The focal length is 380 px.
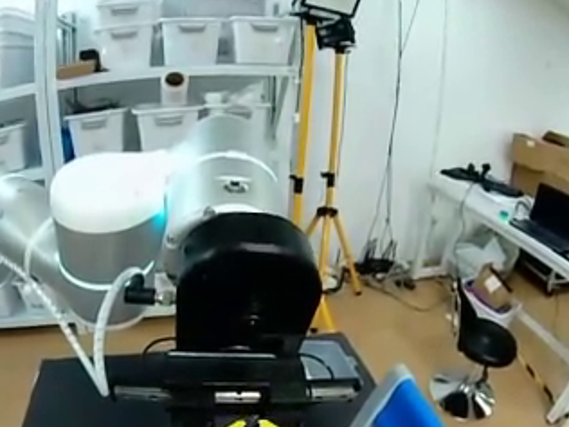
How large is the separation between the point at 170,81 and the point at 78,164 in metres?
1.300

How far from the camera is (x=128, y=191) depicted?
29.2 centimetres

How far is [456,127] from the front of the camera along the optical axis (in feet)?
8.877

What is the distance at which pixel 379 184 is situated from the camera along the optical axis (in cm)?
266.8

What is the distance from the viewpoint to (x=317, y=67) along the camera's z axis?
224.4cm

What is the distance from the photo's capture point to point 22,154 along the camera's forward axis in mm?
1518

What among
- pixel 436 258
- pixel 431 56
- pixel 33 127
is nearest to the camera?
pixel 33 127

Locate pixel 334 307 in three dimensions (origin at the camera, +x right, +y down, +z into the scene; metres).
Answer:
(0.314, 0.577, 2.315)

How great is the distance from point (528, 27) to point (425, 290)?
255.0cm

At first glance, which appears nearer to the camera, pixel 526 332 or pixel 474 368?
pixel 474 368

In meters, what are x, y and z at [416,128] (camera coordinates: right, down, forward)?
(0.957, -0.642, 2.616)

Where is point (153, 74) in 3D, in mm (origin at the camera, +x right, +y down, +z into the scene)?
(-563, -646, 1566)

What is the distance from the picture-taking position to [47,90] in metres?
1.424

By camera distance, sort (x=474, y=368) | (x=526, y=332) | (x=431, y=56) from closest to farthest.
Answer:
(x=474, y=368), (x=526, y=332), (x=431, y=56)

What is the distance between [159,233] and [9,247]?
20.7cm

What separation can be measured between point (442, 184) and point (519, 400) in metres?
1.385

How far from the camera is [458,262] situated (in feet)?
8.623

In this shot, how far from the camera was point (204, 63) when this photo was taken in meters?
1.650

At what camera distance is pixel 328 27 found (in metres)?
1.834

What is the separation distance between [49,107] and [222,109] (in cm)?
80.1

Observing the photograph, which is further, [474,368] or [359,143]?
[359,143]

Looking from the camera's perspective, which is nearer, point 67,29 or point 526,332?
point 67,29

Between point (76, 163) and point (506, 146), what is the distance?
3424 millimetres
